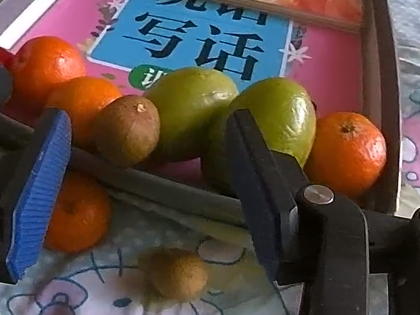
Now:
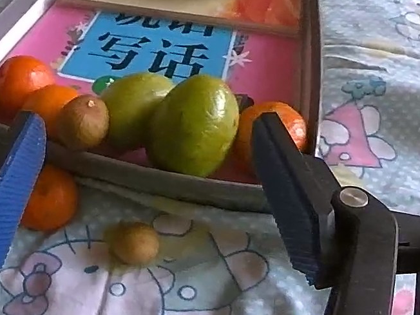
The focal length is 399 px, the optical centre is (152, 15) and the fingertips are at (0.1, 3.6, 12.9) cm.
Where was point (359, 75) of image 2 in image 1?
out of view
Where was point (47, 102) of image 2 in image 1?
[79, 99]
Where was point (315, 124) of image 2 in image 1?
[396, 140]
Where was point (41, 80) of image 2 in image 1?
[71, 70]
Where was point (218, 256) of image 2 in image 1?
[272, 289]
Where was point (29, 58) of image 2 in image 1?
[56, 39]
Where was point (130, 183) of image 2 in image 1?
[174, 203]
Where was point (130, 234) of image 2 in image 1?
[176, 266]
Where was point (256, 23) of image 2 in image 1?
[316, 14]
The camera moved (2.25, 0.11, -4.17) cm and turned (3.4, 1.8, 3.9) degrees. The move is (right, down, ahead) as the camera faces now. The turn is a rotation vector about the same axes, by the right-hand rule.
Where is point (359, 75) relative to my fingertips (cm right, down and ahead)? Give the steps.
Match in image 1: out of view, so can't triangulate
Depth by eye ≈ 24.0 cm
Right of the camera ≈ 13.9 cm
Down from the camera ≈ 4.1 cm
From the fingertips = (right, down, depth) − fingertips = (13.9, 4.1, 24.0) − (0.1, 3.6, 12.9) = (13.8, 0.5, 11.1) cm
Between the fingers? no
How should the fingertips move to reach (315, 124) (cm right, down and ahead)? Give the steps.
Match in image 1: (396, 140)
Lens distortion: too large to triangulate
Depth by eye ≈ 18.8 cm
Right of the camera ≈ 8.4 cm
Down from the camera ≈ 5.6 cm
From the fingertips = (right, down, depth) − fingertips = (8.4, 5.6, 18.8) − (0.1, 3.6, 12.9) = (8.3, 2.0, 5.9) cm
Between the fingers? no
